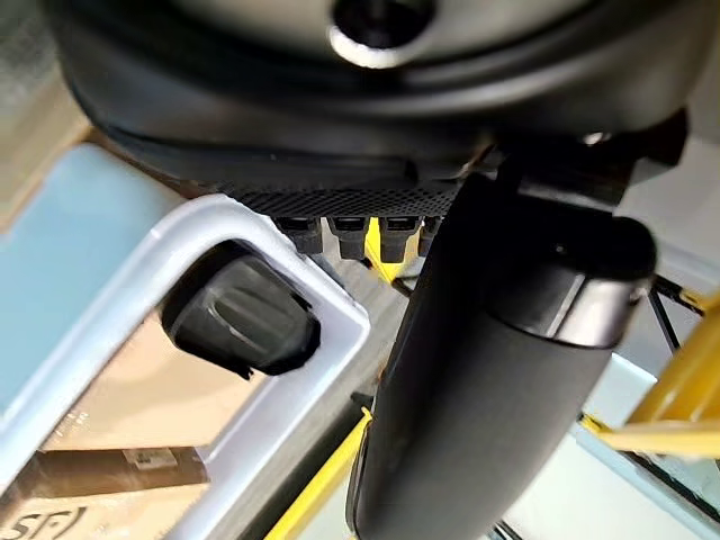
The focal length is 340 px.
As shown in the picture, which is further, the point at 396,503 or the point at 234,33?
the point at 396,503

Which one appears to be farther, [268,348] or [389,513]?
[268,348]

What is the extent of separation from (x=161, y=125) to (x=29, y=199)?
1.778 feet

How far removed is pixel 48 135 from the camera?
441 mm

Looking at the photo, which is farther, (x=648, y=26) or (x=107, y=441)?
(x=107, y=441)

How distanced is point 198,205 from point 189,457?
0.459 m

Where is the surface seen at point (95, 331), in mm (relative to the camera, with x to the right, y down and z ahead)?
(-218, 35, 262)

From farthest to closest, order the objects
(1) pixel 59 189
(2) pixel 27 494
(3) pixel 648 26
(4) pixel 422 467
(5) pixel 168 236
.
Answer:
(1) pixel 59 189
(2) pixel 27 494
(5) pixel 168 236
(4) pixel 422 467
(3) pixel 648 26

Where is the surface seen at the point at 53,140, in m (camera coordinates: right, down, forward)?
(-0.421, -0.189, 0.435)

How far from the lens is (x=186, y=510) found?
53.2 cm

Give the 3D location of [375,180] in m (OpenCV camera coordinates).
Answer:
(0.000, -0.020, 0.064)

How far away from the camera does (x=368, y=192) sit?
76 mm

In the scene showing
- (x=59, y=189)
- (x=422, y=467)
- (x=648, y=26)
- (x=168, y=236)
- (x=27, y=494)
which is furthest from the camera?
(x=59, y=189)

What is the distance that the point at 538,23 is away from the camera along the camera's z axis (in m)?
0.042

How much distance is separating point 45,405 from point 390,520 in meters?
0.321

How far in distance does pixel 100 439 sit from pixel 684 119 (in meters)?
0.549

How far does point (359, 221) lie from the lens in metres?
0.123

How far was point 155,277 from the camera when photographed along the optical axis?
26.6 cm

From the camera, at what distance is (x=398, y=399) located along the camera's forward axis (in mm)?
66

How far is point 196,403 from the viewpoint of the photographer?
47.8 cm

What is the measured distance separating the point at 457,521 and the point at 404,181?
0.068m

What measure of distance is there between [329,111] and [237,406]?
22.67 inches

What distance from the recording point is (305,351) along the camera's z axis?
0.562 metres
